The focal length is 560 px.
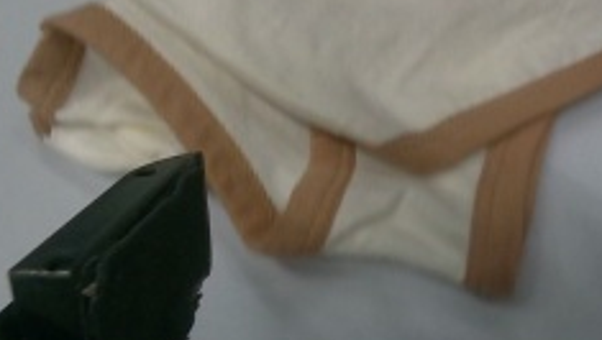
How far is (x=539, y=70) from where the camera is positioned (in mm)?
162

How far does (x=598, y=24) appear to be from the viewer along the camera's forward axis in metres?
0.170

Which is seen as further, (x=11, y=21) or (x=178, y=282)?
(x=11, y=21)

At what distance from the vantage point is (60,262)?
6.7cm

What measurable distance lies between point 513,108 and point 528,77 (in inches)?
0.53

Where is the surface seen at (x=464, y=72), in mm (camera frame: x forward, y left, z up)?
(165, -50, 30)

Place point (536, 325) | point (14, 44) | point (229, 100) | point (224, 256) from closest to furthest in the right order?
point (536, 325) → point (224, 256) → point (229, 100) → point (14, 44)

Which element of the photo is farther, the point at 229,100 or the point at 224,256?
the point at 229,100

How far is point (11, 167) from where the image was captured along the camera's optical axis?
169 millimetres

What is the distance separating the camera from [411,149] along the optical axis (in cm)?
15.2

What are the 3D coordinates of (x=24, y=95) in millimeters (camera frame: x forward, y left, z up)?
(173, 79, 22)

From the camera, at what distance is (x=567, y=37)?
0.168 m

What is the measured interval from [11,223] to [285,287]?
3.00 inches

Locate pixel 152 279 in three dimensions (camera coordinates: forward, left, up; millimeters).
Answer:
(78, 19, -15)

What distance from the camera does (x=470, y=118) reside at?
0.156m

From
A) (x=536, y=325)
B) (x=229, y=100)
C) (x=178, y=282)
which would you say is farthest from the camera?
(x=229, y=100)

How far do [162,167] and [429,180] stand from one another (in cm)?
8.0

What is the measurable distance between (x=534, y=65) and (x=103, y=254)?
140 millimetres

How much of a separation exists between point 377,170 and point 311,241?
0.089 ft

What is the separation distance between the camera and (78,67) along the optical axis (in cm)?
17.0

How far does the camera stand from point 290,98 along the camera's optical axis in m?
0.168

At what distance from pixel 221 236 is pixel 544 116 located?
9.6cm

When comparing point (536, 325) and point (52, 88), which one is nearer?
point (536, 325)
